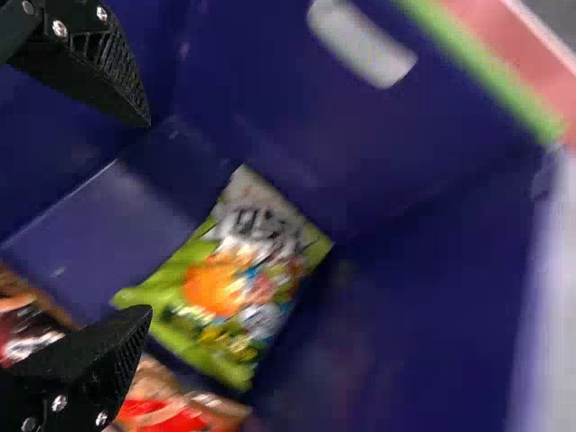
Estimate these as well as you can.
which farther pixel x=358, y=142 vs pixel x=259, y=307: pixel x=259, y=307
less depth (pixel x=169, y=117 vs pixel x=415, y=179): pixel x=415, y=179
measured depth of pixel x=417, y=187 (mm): 340
